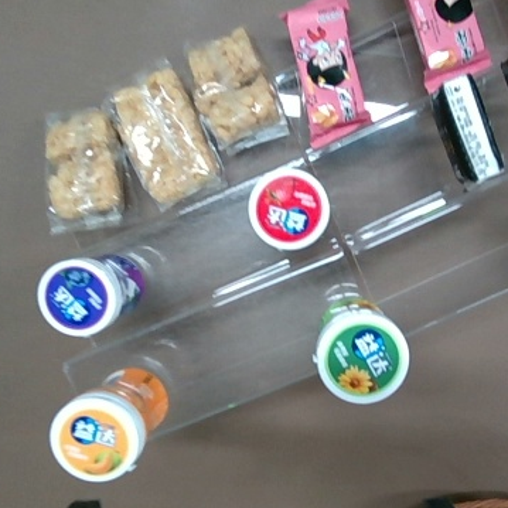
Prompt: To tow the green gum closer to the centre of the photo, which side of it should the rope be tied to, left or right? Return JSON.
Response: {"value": "left"}

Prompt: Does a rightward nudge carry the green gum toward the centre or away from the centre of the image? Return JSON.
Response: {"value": "away from the centre"}

